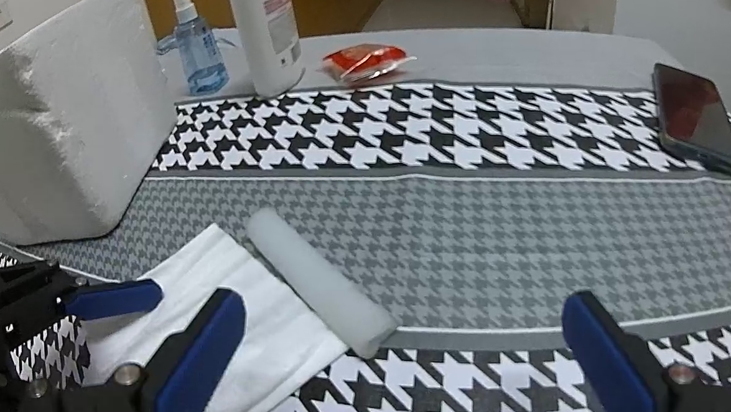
Measured side to side, is the pale foam cylinder near 355,319 larger than 1 centimeter? Answer yes or no.
=> Yes
Please tell me the depth of the white cloth near 285,347 as seen from the camera. (in cm) Round it.
=> Estimated at 16 centimeters.
What's the depth of the pale foam cylinder near 355,319 in this frame? (in cm) Round it.
=> Maybe 16 centimeters.
